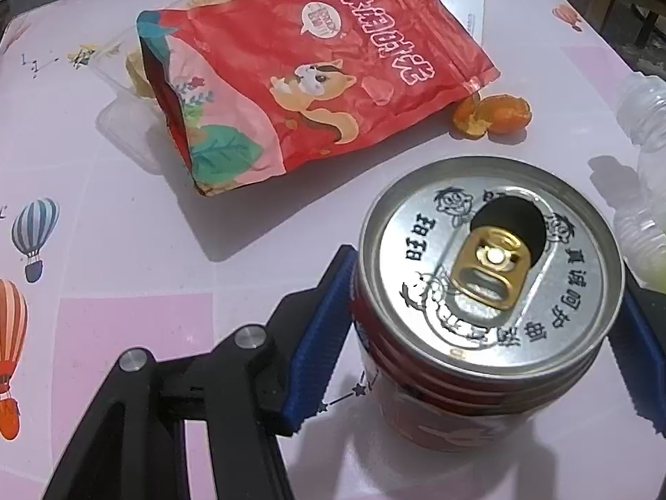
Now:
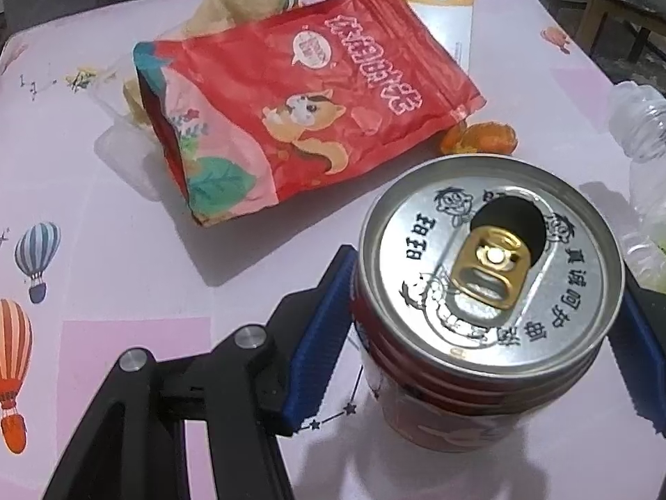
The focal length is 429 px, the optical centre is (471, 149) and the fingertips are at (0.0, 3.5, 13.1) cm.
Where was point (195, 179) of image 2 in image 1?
[199, 147]
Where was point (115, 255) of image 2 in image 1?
[114, 231]
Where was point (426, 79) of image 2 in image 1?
[438, 50]
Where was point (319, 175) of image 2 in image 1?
[329, 145]
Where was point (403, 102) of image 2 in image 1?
[416, 73]
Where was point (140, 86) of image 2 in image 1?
[144, 57]
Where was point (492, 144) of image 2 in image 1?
[506, 117]
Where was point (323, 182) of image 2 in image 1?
[333, 152]
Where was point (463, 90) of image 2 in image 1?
[477, 62]
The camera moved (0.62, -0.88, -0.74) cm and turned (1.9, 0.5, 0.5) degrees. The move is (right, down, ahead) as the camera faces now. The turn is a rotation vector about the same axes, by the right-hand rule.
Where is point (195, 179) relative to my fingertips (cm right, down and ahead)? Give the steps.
Match in image 1: (199, 147)
Lens distortion: too large to triangulate
Estimated depth ≈ 17.5 cm
Right of the camera ≈ -13.3 cm
Down from the camera ≈ 1.4 cm
Offset = (right, down, depth) − fingertips = (-13.3, 1.4, 17.5) − (0.0, 3.5, 13.1) = (-13.3, -2.1, 4.4) cm
Would closing now pinch that exact spot? no
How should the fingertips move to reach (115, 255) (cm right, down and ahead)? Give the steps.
Match in image 1: (114, 231)
Lens distortion: too large to triangulate
Estimated depth ≈ 17.7 cm
Right of the camera ≈ -20.6 cm
Down from the camera ≈ 6.1 cm
Offset = (right, down, depth) − fingertips = (-20.6, 6.1, 17.7) − (0.0, 3.5, 13.1) = (-20.6, 2.6, 4.6) cm
Would closing now pinch that exact spot? no
